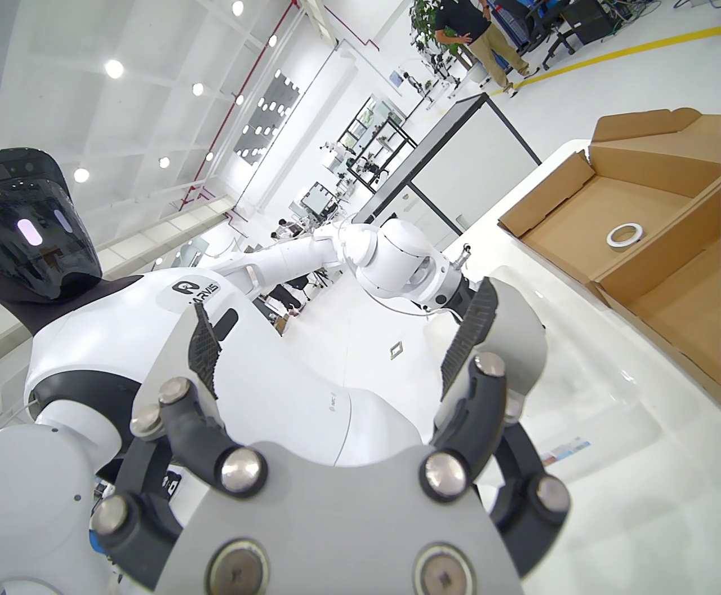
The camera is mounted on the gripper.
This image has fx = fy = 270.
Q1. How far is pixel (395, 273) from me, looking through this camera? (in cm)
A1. 36.3

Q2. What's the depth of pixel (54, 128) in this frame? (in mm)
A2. 2955

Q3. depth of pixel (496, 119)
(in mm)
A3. 883

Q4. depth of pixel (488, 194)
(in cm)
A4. 99.3

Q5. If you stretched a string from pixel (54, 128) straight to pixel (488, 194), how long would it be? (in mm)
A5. 4664

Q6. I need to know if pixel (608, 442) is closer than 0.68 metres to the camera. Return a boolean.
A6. True

